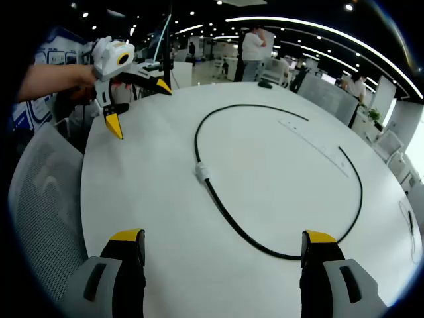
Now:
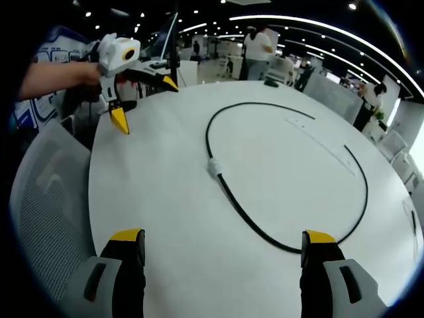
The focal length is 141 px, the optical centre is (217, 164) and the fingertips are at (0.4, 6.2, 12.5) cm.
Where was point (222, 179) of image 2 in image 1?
[210, 183]
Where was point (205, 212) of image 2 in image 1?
[193, 217]
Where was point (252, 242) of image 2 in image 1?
[241, 247]
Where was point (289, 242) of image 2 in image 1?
[278, 247]
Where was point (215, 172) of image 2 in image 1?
[202, 177]
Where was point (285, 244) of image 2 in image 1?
[274, 251]
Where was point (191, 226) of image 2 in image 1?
[180, 230]
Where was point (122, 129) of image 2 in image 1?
[116, 134]
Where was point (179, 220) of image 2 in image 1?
[169, 223]
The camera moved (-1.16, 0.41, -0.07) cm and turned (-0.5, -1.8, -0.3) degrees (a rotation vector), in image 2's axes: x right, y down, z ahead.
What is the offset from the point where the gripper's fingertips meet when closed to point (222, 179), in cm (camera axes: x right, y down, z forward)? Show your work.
Match in image 1: (210, 183)
Lens distortion: small
Without the rotation = (210, 183) rotated by (0.5, 1.8, 0.3) degrees = (214, 182)
Parallax in x = 214 − 222 = -8 px, too small to triangulate
Estimated depth ≈ 22.5 cm
Right of the camera = (x − centre x) × depth ÷ focal length = (222 − 217) × 22.5 ÷ 141 = 0.8 cm
Down from the camera = (y − centre y) × depth ÷ focal length = (179 − 164) × 22.5 ÷ 141 = 2.4 cm
Offset = (right, down, depth) − fingertips = (0.8, 2.4, 22.5) − (0.4, 6.2, 12.5) = (0.4, -3.8, 10.0) cm
Between the fingers? no
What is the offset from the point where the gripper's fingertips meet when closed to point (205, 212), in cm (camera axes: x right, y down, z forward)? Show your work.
Match in image 1: (193, 217)
Lens distortion: small
Without the rotation = (193, 217) rotated by (0.5, 1.8, 0.3) degrees = (197, 215)
Parallax in x = 197 − 205 = -8 px, too small to triangulate
Estimated depth ≈ 19.1 cm
Right of the camera ≈ -1.6 cm
Down from the camera ≈ 6.7 cm
Offset = (right, down, depth) − fingertips = (-1.6, 6.7, 19.1) − (0.4, 6.2, 12.5) = (-2.0, 0.5, 6.6) cm
Between the fingers? no
